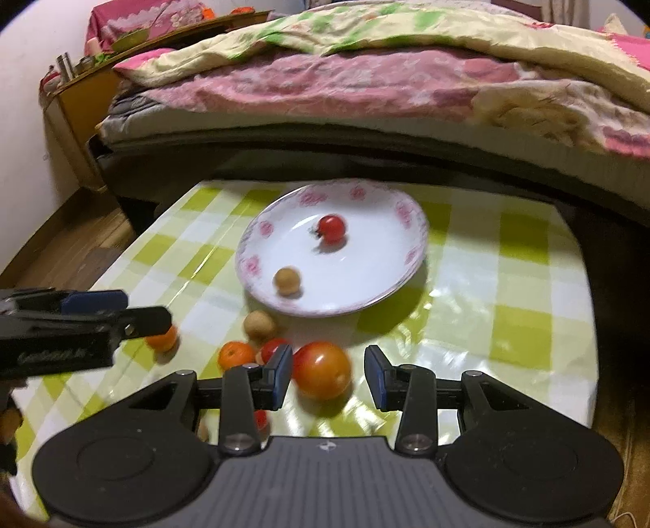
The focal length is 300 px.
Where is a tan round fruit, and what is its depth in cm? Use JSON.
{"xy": [287, 277], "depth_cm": 26.3}
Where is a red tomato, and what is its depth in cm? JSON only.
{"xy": [321, 365], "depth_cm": 19.4}
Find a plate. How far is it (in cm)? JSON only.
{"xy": [348, 277], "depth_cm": 27.8}
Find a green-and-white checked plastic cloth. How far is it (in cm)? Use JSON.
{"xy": [499, 299], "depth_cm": 23.4}
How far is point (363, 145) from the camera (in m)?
0.330
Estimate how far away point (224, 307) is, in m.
0.289
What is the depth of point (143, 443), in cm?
4.6
